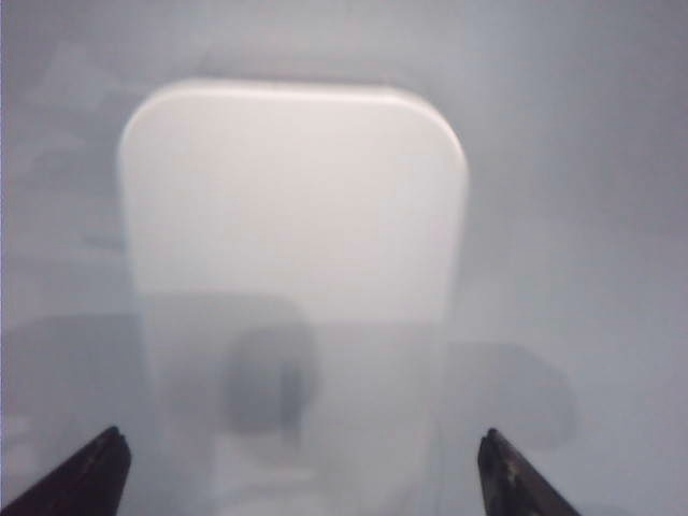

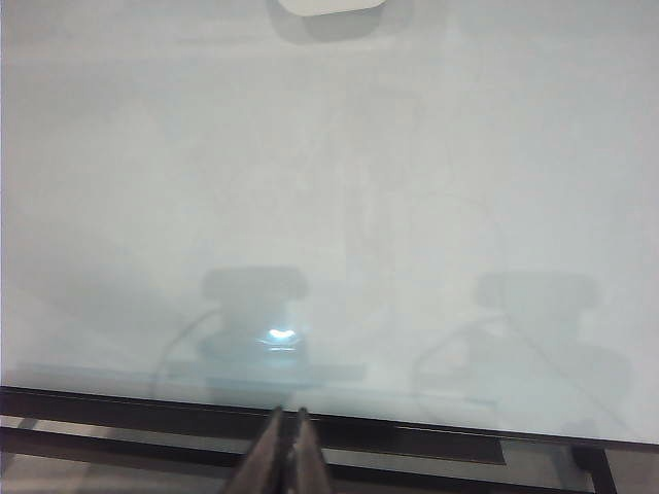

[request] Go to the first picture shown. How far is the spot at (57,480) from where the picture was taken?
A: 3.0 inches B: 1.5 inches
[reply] A
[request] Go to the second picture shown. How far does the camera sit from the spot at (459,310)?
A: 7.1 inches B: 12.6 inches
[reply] B
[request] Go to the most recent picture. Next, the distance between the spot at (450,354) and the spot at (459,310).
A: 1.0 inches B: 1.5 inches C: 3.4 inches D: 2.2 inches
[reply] B
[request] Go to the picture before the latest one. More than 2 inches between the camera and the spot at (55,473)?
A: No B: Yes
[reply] B
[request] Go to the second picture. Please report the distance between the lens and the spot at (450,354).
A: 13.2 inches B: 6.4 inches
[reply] A
